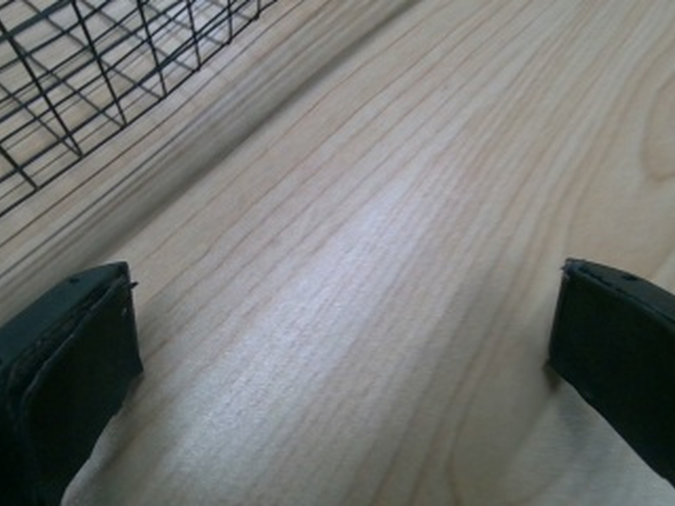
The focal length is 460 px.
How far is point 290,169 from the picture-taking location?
0.12 metres

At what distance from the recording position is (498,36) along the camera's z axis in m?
0.15

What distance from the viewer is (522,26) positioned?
0.15m

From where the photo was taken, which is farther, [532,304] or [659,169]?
[659,169]

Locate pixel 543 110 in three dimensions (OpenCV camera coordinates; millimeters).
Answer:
(59, -41, 138)

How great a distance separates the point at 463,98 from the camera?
0.453ft

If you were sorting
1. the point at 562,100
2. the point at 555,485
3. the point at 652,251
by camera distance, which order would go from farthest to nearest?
the point at 562,100, the point at 652,251, the point at 555,485

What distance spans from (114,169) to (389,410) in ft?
0.30

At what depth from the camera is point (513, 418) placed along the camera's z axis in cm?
9.9

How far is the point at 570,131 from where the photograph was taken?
135 mm

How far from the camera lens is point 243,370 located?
0.10 metres

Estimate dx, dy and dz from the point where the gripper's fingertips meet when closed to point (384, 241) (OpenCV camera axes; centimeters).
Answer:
(1.2, -1.0, 0.1)

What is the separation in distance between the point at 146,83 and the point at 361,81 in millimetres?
63

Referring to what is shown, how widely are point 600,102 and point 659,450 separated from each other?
0.345 feet

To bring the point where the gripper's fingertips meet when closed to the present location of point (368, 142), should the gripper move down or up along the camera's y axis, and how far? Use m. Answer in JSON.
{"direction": "up", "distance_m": 0.038}

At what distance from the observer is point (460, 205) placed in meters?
0.12

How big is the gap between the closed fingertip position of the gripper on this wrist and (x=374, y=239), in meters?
0.01

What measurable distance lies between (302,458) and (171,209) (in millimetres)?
67

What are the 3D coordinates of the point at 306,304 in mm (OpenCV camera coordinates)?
(-7, 12, 106)

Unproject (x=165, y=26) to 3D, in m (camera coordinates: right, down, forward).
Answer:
(-0.054, -0.072, 0.140)

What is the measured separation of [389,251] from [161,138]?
69 millimetres

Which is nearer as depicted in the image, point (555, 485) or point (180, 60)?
point (555, 485)

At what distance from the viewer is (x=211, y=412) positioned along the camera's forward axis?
0.306 feet

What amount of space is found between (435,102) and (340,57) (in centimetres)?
3.2

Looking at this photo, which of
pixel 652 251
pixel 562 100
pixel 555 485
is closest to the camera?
pixel 555 485

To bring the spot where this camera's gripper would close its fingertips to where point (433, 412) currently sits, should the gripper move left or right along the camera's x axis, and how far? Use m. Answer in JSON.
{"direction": "right", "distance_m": 0.021}

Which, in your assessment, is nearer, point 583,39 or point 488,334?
point 488,334
